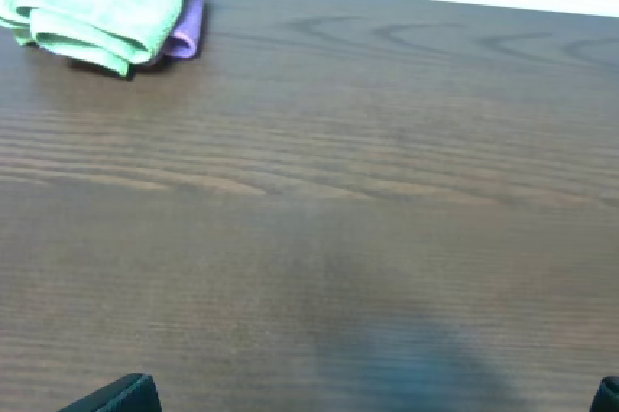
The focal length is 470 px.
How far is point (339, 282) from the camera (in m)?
0.27
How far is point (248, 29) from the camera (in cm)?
46.5
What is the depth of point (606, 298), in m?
0.28
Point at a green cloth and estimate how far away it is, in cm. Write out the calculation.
Pixel: (99, 18)
Edge pixels: (0, 25), (174, 25)
Size in pixels = 174 - 0 = 174 px
Real size ≈ 12.9 cm
Depth = focal length × real size / size in pixels = 470 × 12.9 / 174 = 34.8 cm
